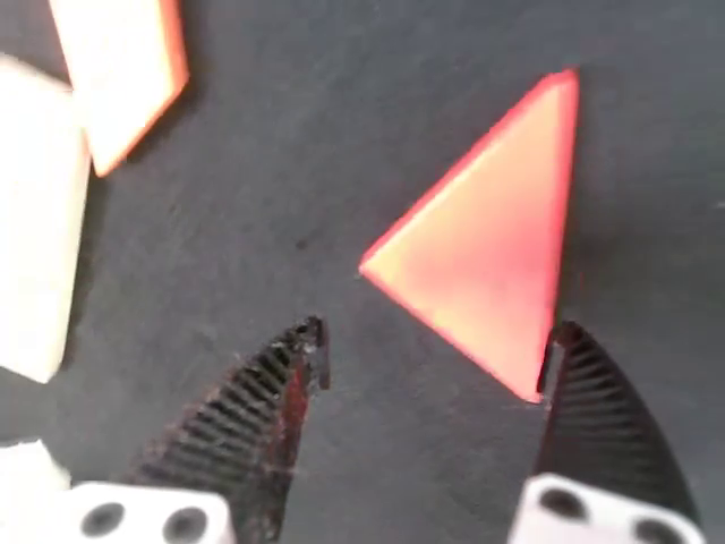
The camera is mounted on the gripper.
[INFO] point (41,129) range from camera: 13.9 centimetres
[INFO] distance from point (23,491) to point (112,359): 11.5 centimetres
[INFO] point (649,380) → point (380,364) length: 8.3 centimetres
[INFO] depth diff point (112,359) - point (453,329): 4.3 centimetres
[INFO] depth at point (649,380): 15.8 centimetres
